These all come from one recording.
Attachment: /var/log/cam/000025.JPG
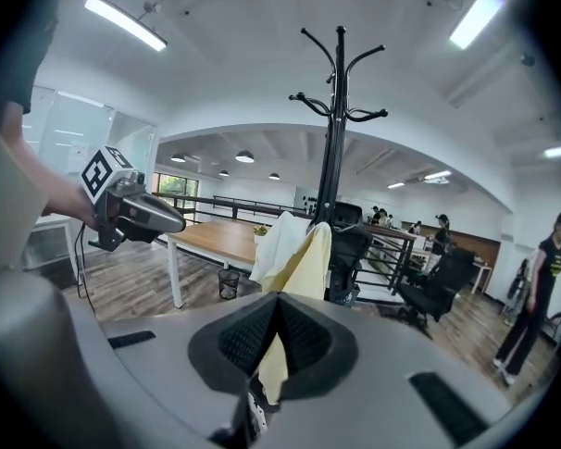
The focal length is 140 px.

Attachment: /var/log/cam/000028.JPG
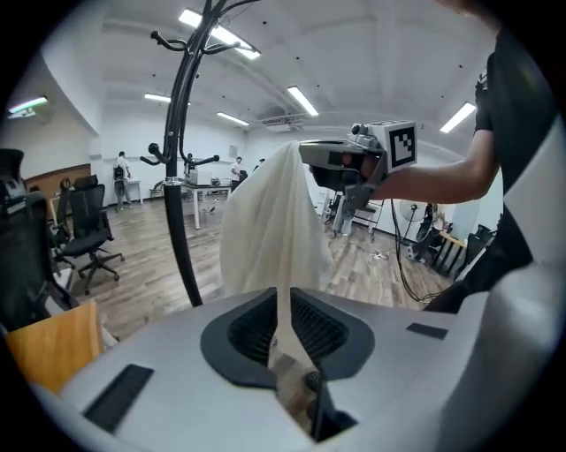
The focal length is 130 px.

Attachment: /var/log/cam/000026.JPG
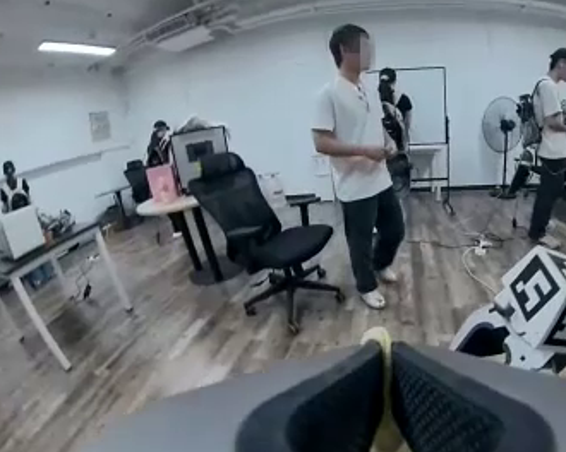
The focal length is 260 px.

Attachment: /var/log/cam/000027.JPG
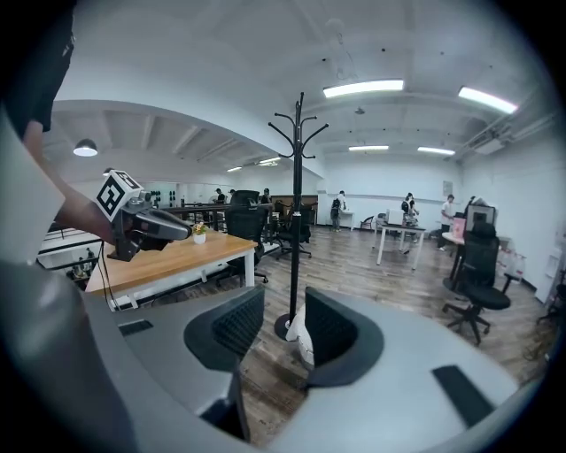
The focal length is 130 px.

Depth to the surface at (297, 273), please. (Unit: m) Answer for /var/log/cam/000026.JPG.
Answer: 1.67 m
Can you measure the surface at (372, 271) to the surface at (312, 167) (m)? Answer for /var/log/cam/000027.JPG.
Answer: 3.69 m
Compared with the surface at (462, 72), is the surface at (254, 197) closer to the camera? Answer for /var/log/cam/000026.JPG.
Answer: yes
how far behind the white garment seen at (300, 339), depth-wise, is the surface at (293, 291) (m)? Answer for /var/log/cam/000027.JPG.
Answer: 0.38 m
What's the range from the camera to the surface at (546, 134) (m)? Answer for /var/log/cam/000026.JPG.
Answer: 1.14 m
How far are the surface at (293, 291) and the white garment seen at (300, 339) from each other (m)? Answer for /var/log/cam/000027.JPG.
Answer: 0.39 m
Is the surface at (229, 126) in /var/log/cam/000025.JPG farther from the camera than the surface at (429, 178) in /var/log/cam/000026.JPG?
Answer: no
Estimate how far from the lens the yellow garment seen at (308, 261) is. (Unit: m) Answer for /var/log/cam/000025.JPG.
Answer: 0.24 m
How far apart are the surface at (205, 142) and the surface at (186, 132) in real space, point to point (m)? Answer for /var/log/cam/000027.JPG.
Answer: 0.93 m
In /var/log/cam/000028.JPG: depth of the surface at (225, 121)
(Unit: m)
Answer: 4.18 m
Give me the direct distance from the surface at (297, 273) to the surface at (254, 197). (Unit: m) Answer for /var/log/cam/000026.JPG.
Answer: 0.62 m
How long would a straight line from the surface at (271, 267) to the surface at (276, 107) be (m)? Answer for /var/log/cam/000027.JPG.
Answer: 3.35 m
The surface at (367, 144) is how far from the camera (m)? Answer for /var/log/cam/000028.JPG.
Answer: 0.15 m
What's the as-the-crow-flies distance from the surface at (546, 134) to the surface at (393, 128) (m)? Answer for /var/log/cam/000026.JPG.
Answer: 1.30 m
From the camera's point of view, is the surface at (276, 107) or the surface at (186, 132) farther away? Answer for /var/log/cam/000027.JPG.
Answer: the surface at (186, 132)
